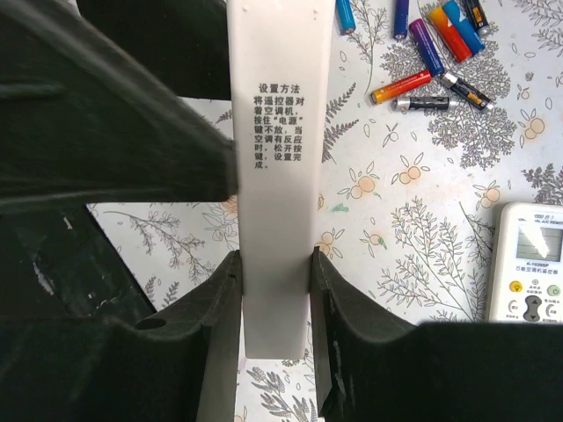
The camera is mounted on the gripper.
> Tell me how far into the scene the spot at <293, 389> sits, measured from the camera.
Its depth is about 27.5 centimeters.
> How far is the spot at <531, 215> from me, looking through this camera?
The spot at <531, 215> sits about 23.5 centimeters away.
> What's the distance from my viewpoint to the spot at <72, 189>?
Estimated at 7.3 centimeters.
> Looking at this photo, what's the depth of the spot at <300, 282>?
Its depth is about 14.0 centimeters.
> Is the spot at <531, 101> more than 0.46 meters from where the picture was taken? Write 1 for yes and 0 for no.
0
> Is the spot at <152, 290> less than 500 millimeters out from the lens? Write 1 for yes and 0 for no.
1
